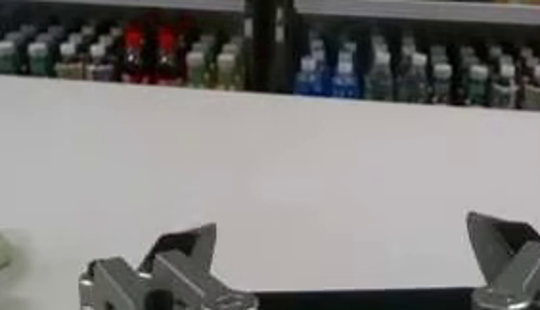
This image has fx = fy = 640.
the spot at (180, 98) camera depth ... 0.65 m
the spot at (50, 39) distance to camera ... 1.53 m
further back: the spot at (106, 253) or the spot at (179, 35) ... The spot at (179, 35)
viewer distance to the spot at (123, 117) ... 0.61 m
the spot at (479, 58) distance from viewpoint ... 1.46 m
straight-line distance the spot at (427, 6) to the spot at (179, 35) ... 0.57 m
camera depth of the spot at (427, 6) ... 1.30 m
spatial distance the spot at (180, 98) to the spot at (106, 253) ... 0.25 m
